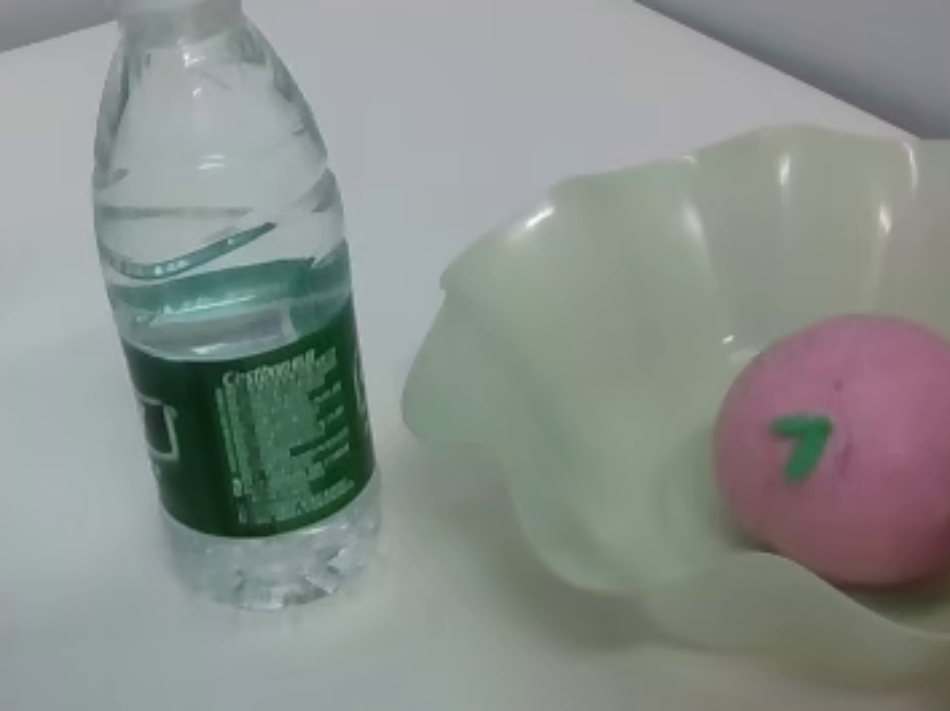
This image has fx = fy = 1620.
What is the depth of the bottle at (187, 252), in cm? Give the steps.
Real size ≈ 5.8 cm
Endpoints: (100, 267), (343, 227)
Size in the image = √((343 - 100)² + (267 - 227)²) = 246 px
Distance = focal length · real size / size in the image = 1620 · 5.8 / 246 = 38.2 cm
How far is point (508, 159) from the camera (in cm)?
62.8
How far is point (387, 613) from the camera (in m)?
0.42
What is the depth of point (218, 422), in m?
0.39
